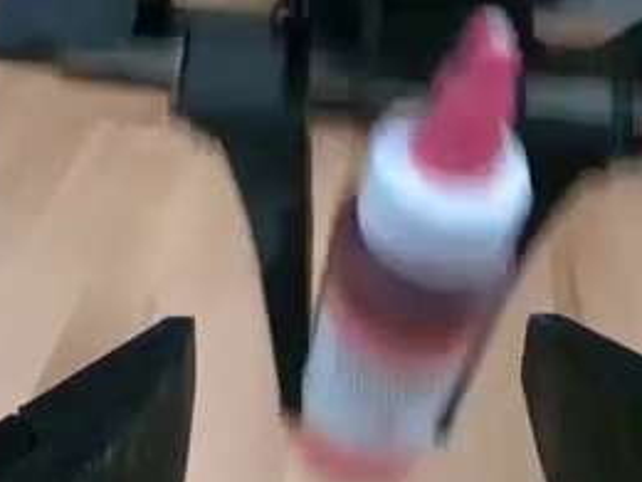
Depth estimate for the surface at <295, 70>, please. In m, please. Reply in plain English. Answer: Depth: 0.182 metres.
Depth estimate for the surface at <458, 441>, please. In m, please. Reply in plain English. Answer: Depth: 0.426 metres.
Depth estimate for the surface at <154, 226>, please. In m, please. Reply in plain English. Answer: Depth: 0.516 metres.
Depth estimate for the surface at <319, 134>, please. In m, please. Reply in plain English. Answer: Depth: 0.590 metres.
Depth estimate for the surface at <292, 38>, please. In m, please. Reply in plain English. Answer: Depth: 0.181 metres.
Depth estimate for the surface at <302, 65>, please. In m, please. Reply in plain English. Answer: Depth: 0.187 metres.
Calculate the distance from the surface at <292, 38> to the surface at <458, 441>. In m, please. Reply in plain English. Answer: I get 0.299 metres.
